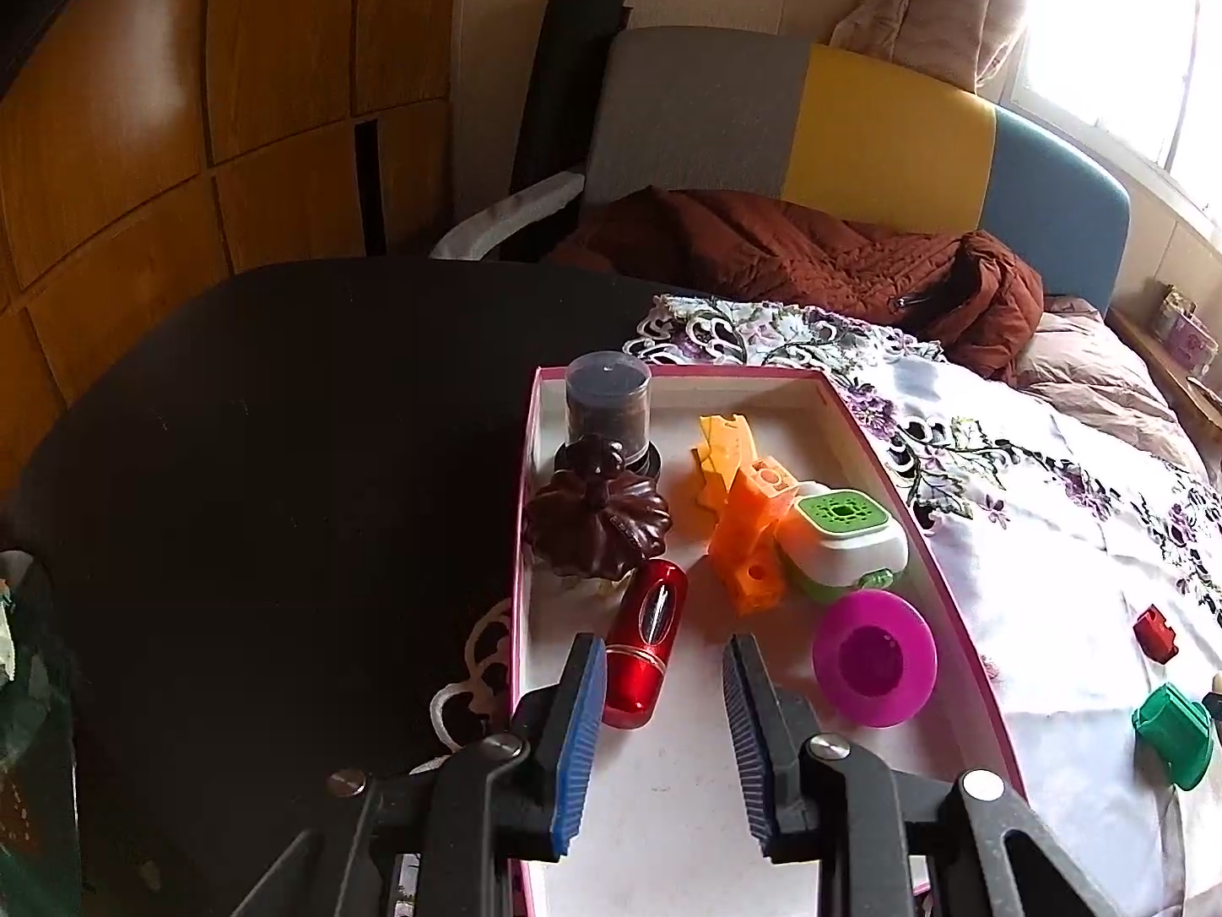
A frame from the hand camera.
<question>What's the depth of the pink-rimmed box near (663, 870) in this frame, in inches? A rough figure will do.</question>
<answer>6 in</answer>
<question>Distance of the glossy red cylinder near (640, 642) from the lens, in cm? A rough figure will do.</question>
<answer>19 cm</answer>
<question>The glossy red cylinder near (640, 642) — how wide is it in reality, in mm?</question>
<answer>25 mm</answer>
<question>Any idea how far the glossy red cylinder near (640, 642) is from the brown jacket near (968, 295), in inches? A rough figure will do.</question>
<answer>28 in</answer>
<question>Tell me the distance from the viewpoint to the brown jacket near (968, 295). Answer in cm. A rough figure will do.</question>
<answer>60 cm</answer>
